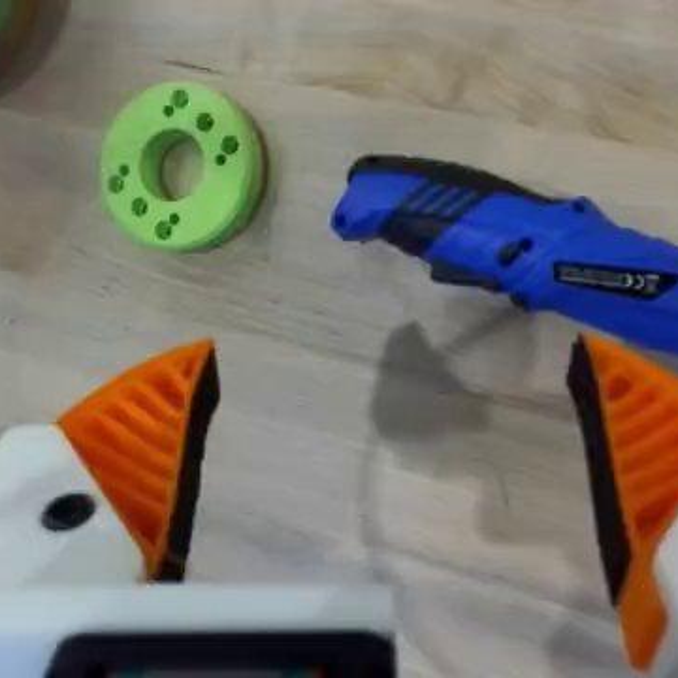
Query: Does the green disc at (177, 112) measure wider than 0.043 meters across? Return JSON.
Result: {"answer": true}
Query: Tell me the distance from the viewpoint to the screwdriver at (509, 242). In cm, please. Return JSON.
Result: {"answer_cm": 28.5}
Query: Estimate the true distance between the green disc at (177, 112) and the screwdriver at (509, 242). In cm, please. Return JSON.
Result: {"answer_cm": 19.1}
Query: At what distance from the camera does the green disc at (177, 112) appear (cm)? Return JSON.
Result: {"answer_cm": 35.8}
